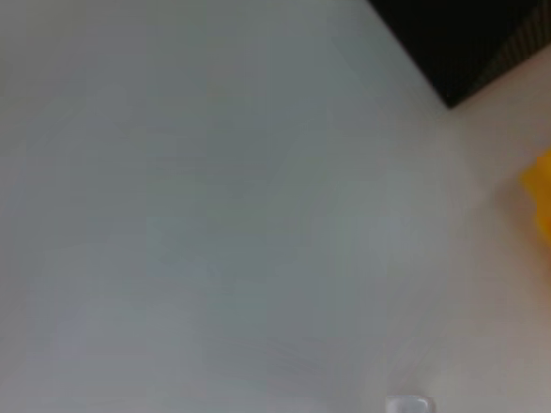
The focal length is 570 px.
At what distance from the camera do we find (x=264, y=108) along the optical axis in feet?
0.768

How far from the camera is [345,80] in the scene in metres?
0.235

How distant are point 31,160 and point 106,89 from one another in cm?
4.2

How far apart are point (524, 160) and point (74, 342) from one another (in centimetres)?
19.0

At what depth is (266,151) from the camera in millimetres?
231

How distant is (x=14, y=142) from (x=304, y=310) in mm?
136

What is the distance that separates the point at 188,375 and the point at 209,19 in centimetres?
14.6

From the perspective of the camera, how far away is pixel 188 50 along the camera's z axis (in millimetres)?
239

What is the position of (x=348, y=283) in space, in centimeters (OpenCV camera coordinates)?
(2.8, 3.0, 22.1)

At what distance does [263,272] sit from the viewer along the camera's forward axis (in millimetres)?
223

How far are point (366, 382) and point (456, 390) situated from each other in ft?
0.109

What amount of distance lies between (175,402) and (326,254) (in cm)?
8.0

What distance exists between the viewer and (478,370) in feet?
0.706

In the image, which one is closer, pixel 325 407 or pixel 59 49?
pixel 325 407

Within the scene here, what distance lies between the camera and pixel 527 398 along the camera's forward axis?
21.3 cm

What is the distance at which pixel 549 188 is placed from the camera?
0.579 feet

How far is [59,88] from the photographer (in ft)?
0.780

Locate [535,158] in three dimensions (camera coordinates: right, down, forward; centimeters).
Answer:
(10.3, -1.9, 22.8)

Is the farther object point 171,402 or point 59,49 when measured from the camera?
point 59,49

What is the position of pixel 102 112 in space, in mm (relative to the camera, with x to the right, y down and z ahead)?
(-71, -39, 235)
